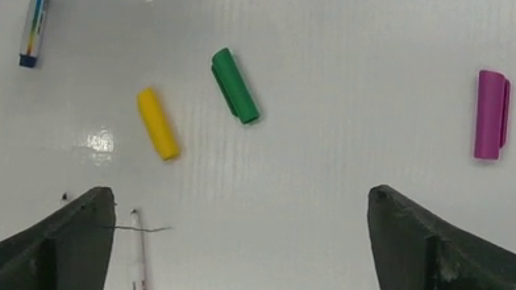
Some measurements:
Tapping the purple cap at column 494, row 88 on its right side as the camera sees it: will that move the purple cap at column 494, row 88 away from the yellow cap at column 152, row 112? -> no
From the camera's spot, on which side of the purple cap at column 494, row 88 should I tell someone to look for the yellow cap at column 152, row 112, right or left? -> left
